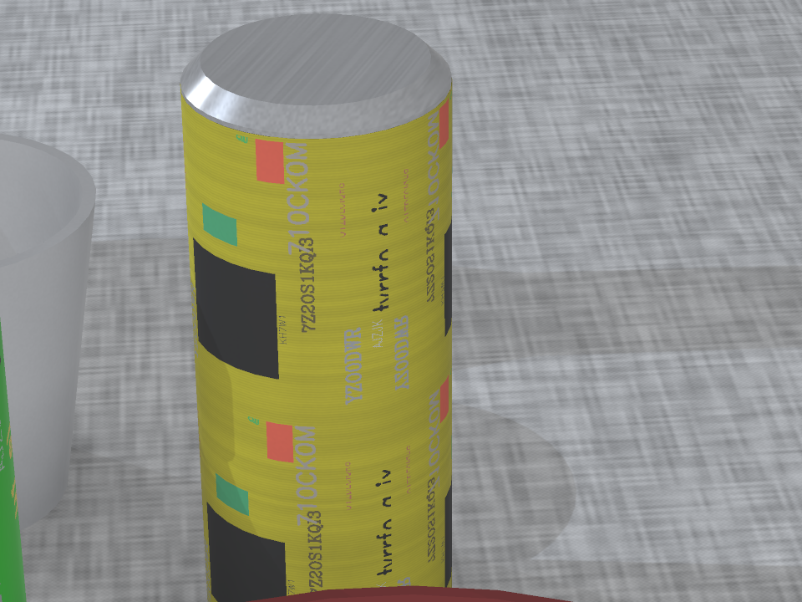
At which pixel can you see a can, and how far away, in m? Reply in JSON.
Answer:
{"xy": [321, 305], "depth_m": 0.511}

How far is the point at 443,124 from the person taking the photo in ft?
1.678

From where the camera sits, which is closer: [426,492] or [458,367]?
[426,492]

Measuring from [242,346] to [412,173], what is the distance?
0.049m

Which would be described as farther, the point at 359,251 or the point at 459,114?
the point at 459,114

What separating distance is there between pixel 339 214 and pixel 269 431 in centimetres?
5.1

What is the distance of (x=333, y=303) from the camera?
51.1cm

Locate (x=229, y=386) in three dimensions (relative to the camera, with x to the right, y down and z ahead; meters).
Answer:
(-0.034, 0.017, 0.529)

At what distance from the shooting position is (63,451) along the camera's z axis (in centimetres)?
61.6

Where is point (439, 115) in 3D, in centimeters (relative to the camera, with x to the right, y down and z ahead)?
(0.7, -3.6, 50.9)

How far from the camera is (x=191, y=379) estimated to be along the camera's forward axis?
67.3 cm

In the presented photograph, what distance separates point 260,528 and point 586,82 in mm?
327

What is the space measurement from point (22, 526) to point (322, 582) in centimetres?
10.0

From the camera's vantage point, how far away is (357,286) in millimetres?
511

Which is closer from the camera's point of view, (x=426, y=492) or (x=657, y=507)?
(x=426, y=492)

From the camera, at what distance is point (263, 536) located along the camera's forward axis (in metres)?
0.540

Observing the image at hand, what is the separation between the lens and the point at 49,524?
0.615 metres

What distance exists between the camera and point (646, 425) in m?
0.651
